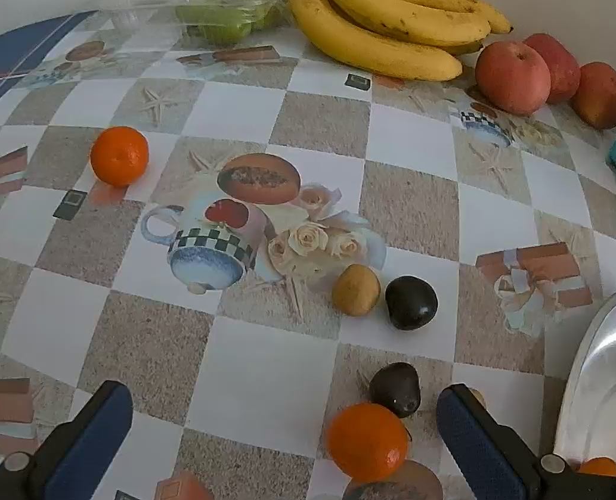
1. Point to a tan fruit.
[355, 290]
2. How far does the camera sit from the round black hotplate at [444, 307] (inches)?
can't see any round black hotplate
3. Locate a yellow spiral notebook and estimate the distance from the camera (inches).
not visible
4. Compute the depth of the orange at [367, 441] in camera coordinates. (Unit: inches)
5.3 inches
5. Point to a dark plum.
[396, 388]
